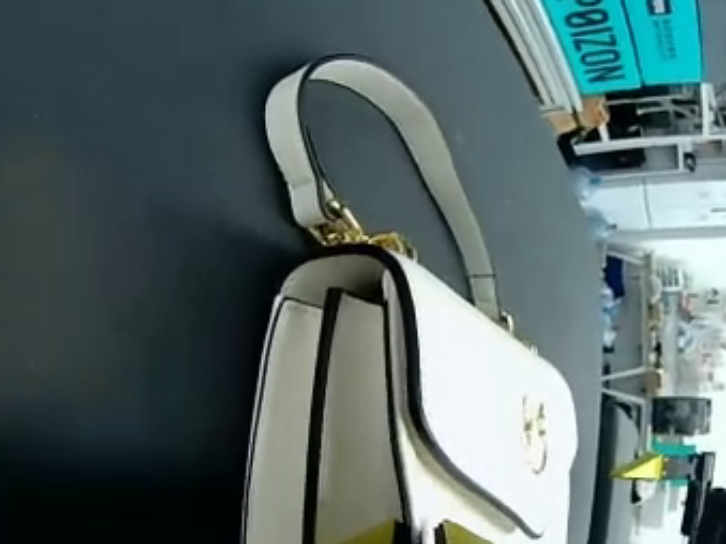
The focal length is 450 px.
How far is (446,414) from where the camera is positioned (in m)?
0.10

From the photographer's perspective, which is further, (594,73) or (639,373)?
(639,373)

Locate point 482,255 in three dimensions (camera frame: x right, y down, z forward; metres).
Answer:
(0.068, -0.010, 0.254)

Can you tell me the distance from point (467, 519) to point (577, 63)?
3.316 feet

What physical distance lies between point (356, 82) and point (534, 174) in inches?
11.42

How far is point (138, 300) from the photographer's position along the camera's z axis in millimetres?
106

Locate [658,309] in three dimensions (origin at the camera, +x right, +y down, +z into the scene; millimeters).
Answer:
(3173, 277, 4158)

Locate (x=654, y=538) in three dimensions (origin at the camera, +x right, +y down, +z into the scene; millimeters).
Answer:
(2937, 2590, 3287)

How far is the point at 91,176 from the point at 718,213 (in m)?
5.21

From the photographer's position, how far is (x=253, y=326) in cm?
13.5

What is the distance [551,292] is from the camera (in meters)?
0.43

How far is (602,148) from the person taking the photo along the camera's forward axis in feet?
11.15

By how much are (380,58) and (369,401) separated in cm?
17.1

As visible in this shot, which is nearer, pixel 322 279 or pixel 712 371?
pixel 322 279

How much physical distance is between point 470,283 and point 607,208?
4498mm

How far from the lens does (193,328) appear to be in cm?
11.8

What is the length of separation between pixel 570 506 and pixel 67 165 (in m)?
0.59

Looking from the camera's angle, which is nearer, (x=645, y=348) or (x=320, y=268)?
(x=320, y=268)

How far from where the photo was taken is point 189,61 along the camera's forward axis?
0.12 meters

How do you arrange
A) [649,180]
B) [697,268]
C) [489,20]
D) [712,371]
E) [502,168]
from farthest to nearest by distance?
[697,268] → [712,371] → [649,180] → [489,20] → [502,168]

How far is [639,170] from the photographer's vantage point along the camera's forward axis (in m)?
3.55

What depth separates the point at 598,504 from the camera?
890 mm

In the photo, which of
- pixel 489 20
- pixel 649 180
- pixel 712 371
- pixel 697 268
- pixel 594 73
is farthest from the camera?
pixel 697 268
